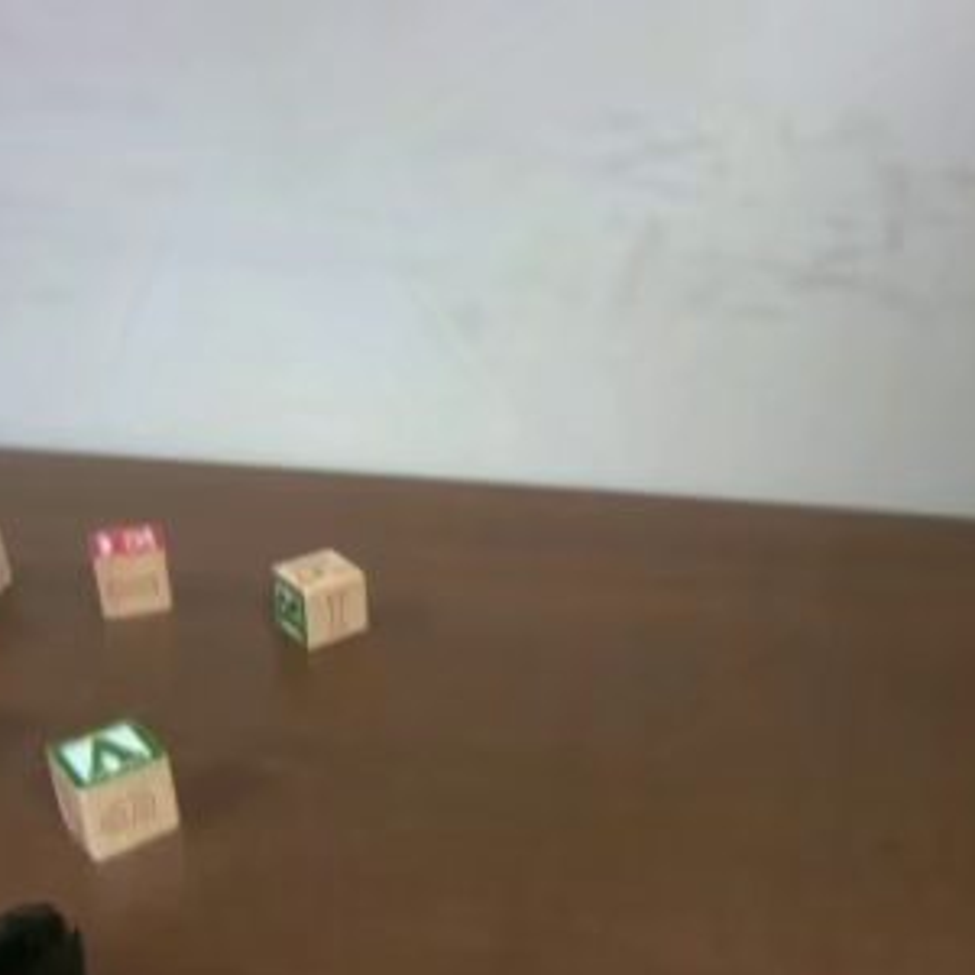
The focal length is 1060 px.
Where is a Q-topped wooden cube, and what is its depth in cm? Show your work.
Pixel: (322, 604)
Opposite edges: (315, 552), (323, 645)
Apparent size = √((323 − 315)² + (645 − 552)²) = 93 px
Physical size ≈ 4.2 cm
Distance = focal length × physical size ÷ apparent size = 1060 × 4.2 ÷ 93 = 47.9 cm
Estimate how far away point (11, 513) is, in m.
0.56
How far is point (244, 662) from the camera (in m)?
0.45
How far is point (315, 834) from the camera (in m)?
0.36
